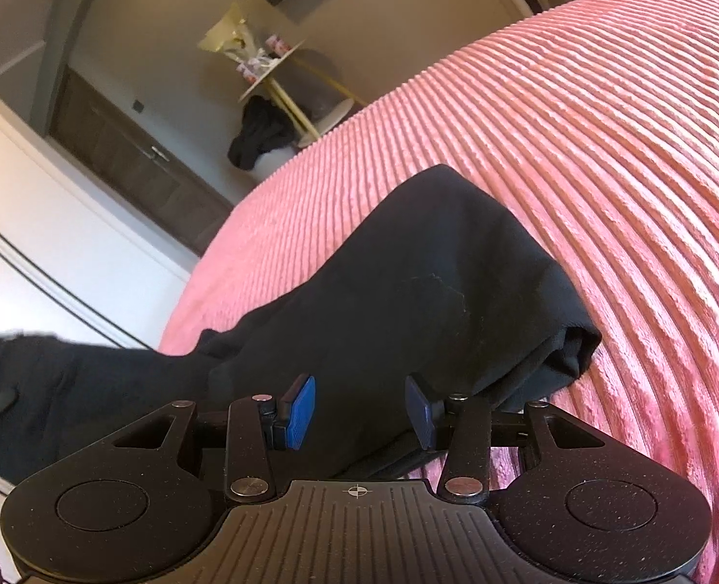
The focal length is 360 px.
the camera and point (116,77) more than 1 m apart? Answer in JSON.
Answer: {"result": true}
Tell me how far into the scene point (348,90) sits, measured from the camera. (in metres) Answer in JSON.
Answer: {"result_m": 1.60}
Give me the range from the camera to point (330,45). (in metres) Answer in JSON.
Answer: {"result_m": 1.43}
